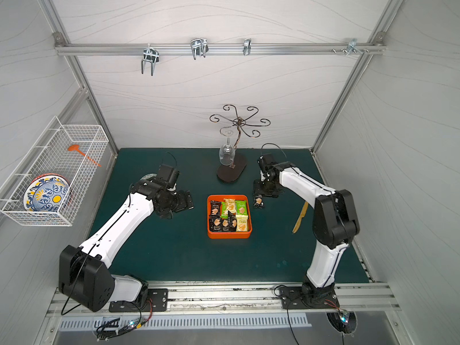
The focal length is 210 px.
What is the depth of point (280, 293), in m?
0.759
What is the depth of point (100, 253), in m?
0.422
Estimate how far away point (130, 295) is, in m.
0.603
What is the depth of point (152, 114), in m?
1.082
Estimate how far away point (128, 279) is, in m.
0.601
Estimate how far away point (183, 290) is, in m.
0.779
